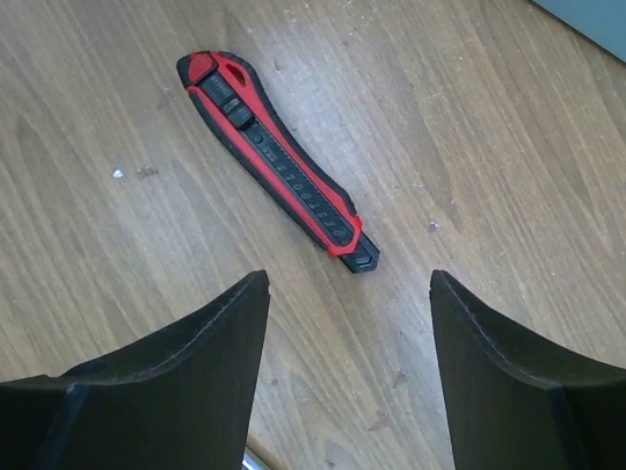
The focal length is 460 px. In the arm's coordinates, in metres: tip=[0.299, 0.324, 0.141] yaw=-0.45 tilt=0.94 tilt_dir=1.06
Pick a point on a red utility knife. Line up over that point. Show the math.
Red utility knife: pixel (277, 161)
Where the gripper would land: (341, 269)
Error right in the image ≈ -0.035 m
Error up in the image ≈ 0.062 m
Image right, in the arm's axes = (cos(yaw), sin(yaw)) = (cos(-0.45), sin(-0.45)) = (0.900, -0.435)
Image up, in the arm's axes = (-sin(yaw), cos(yaw)) = (0.435, 0.900)
Move = error right × image right + error up × image up = -0.035 × (0.900, -0.435) + 0.062 × (0.435, 0.900) = (-0.005, 0.071) m
New position = tip + move = (0.299, 0.324) + (-0.005, 0.071) = (0.294, 0.395) m
Distance to move = √((-0.005)² + 0.071²) = 0.071 m
Already lined up (within 0.02 m)? 0.071 ≥ 0.02, so no
